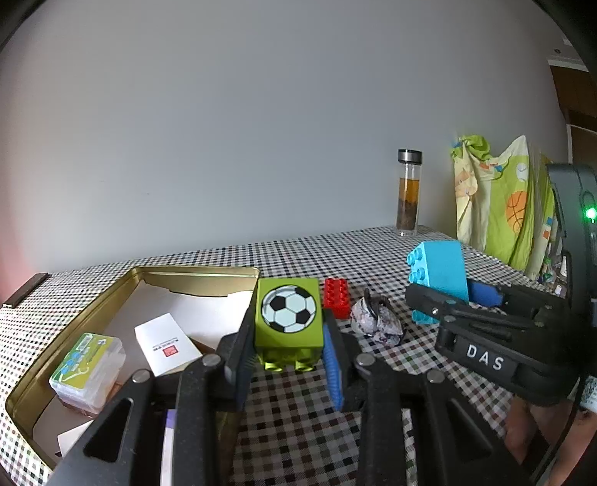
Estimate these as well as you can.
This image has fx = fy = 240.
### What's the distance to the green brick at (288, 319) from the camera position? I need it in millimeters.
105 millimeters

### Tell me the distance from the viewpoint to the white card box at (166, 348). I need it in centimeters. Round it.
15 centimeters

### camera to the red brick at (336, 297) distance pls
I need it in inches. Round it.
11 inches

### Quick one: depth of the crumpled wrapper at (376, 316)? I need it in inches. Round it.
9 inches

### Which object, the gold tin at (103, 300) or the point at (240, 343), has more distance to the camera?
The gold tin at (103, 300)

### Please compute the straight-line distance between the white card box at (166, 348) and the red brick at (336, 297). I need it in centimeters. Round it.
20 centimeters

